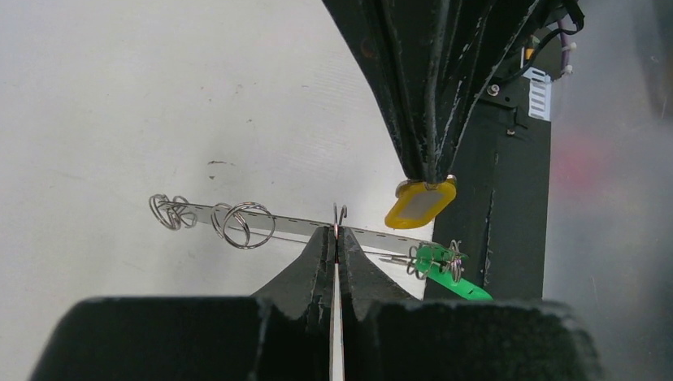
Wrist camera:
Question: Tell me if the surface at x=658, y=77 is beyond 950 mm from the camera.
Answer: Nope.

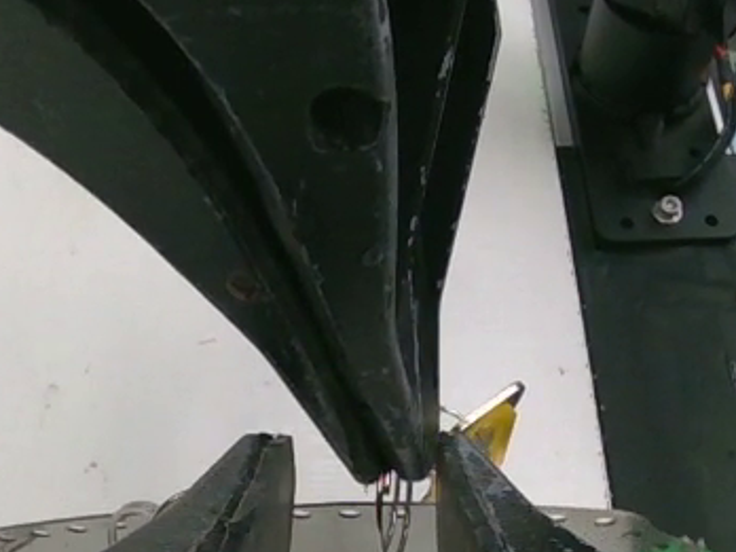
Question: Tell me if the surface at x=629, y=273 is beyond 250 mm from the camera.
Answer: Yep.

